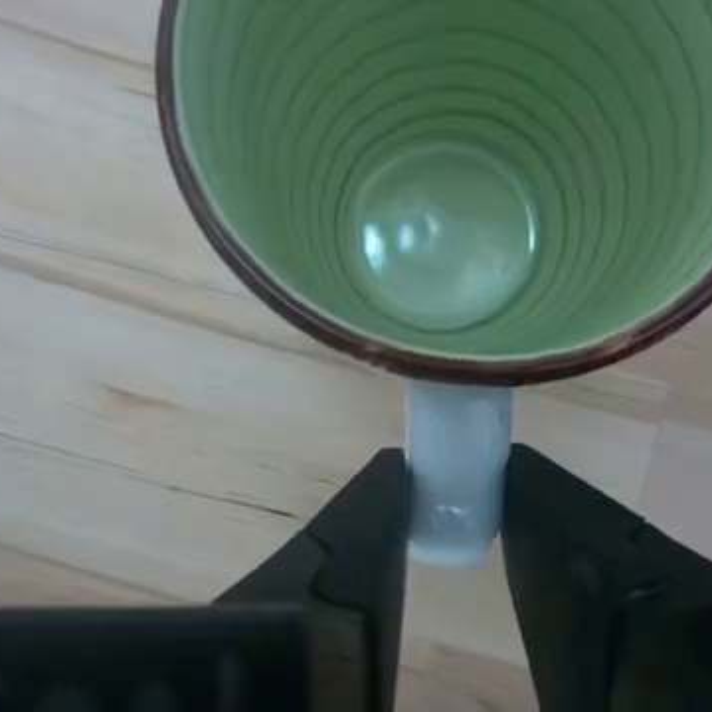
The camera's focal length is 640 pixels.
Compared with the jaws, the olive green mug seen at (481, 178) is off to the right.
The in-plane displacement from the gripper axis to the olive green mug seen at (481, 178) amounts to 1 centimeter to the right and 4 centimeters up.
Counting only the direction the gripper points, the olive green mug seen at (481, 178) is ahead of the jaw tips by 6 centimeters.
